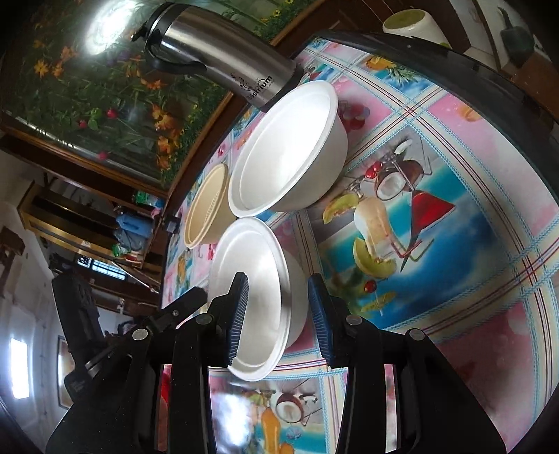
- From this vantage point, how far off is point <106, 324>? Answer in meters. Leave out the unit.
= 3.381
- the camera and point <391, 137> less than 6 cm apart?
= no
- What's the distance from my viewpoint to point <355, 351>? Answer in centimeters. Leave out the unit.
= 6.1
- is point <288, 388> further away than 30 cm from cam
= no
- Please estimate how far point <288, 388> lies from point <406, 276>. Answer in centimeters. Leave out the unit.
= 13.2
